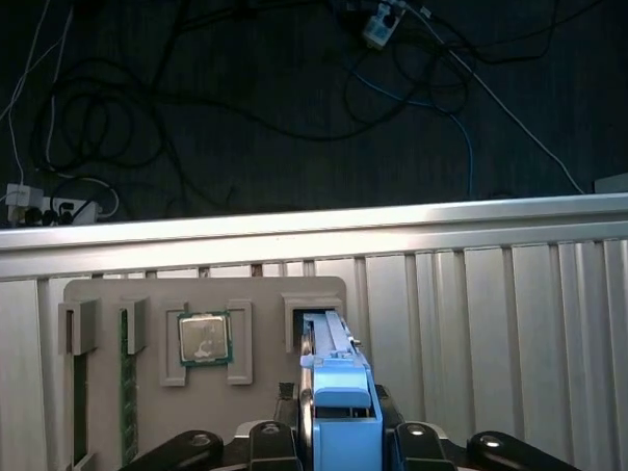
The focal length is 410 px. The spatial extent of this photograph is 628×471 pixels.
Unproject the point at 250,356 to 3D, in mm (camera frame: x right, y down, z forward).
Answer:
(-46, 88, 296)

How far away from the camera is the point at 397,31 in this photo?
120.1 centimetres

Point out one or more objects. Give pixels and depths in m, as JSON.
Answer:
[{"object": "green memory stick", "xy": [129, 389], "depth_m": 0.282}, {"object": "disk", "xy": [334, 354], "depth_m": 0.154}, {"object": "processor chip", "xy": [205, 338], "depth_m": 0.289}, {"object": "grey holder tray", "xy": [267, 291], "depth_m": 0.305}]

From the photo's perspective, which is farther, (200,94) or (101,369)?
(200,94)

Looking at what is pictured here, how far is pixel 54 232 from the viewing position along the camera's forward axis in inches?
11.96

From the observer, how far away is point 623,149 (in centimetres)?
122.8

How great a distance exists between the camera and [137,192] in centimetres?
111.6

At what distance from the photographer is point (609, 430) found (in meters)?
0.33

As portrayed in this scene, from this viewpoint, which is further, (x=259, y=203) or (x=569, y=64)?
(x=569, y=64)

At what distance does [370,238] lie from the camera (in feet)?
1.06

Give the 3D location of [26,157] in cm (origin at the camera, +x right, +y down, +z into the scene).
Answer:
(-78.4, -21.3, 110.2)

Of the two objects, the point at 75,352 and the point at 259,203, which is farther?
the point at 259,203

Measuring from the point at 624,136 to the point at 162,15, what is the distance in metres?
1.39

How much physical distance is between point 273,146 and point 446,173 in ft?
1.64

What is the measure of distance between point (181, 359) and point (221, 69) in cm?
104.1

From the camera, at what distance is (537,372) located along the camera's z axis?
32.5 cm

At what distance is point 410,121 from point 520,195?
15.31 inches

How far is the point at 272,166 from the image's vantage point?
1151mm
